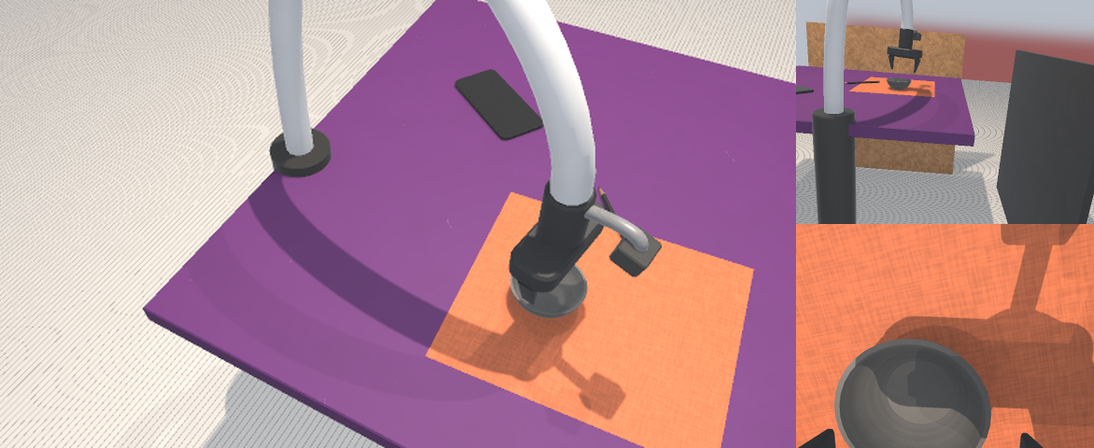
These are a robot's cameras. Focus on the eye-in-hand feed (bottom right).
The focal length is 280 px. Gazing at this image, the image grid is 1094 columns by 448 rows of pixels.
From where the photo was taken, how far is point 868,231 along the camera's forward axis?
0.172 meters

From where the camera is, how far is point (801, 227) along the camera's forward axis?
6.88 inches

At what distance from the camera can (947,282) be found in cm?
17.5

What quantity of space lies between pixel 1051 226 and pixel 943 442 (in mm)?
150

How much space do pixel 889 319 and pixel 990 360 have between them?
0.234ft

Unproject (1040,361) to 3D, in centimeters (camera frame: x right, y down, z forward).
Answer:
(6.3, 1.7, 18.2)

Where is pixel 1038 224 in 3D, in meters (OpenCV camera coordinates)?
(0.054, -0.065, 0.163)

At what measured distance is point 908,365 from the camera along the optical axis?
0.610 feet

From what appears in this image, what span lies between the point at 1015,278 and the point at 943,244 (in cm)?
4.8

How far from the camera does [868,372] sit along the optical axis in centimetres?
17.5

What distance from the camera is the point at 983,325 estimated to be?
0.180 metres

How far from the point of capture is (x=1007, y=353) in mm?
183

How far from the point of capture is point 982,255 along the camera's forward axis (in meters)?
0.170

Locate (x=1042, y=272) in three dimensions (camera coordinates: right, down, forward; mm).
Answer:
(59, -38, 169)

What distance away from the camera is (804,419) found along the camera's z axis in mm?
206

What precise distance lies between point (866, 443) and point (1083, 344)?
0.502 ft
